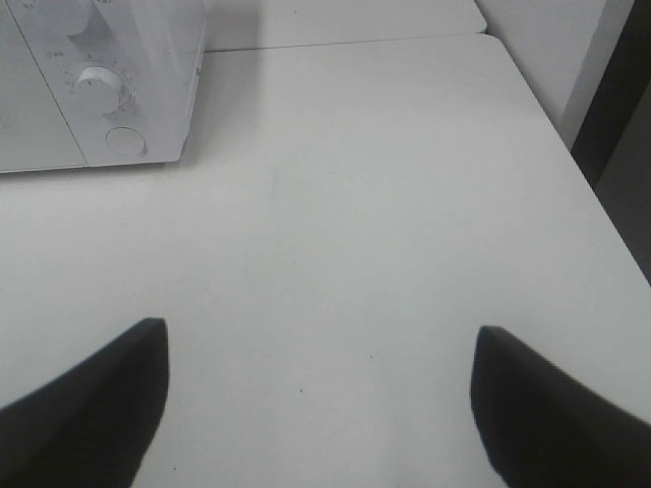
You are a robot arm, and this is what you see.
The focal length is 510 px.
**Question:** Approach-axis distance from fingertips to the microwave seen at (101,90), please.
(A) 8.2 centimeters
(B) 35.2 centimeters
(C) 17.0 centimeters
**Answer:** (B)

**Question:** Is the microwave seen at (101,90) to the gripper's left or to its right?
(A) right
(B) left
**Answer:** (B)

